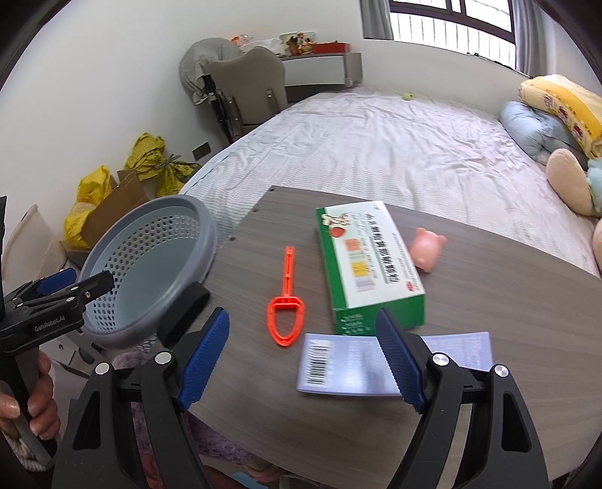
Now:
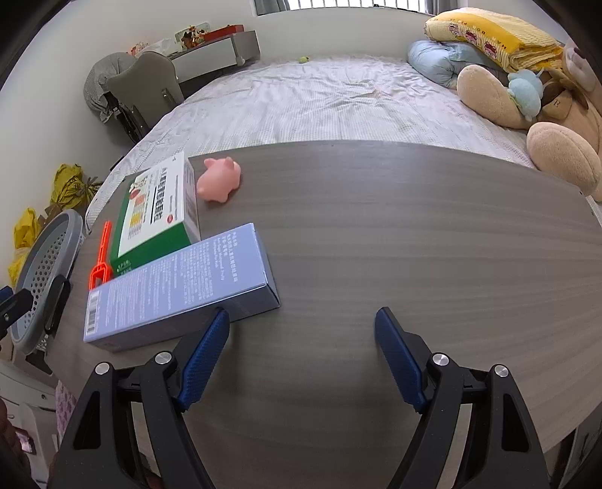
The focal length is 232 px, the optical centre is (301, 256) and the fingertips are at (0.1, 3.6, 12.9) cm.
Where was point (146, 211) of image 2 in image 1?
[373, 265]
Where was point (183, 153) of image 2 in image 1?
[384, 204]
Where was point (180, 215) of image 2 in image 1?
[420, 287]
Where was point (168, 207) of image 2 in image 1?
[402, 271]
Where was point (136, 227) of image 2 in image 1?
[366, 280]
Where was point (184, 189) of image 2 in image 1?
[407, 254]
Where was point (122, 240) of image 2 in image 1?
[348, 289]
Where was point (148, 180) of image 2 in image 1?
[352, 222]
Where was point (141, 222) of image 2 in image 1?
[370, 276]
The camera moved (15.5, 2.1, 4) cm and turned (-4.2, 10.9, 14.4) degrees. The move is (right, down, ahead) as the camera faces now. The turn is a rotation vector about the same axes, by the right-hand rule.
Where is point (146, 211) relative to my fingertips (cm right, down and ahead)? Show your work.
In image 1: (373, 265)
Lens distortion: too large to triangulate
Depth ≈ 16.3 cm
Right of the camera ≈ -13.3 cm
Down from the camera ≈ -3.9 cm
From the fingertips = (right, down, depth) - fingertips = (-13.3, -3.9, 16.3) - (0.1, 3.6, 12.9) = (-13.4, -7.5, 3.4) cm
Is that point where the fingertips would close? no
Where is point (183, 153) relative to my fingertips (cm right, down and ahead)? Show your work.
In image 1: (384, 204)
Lens distortion: too large to triangulate
Depth ≈ 21.0 cm
Right of the camera ≈ -12.9 cm
Down from the camera ≈ -11.3 cm
From the fingertips = (right, down, depth) - fingertips = (-12.9, -11.3, 21.0) - (0.1, 3.6, 12.9) = (-13.0, -14.9, 8.1) cm
Is that point where the fingertips would close? no
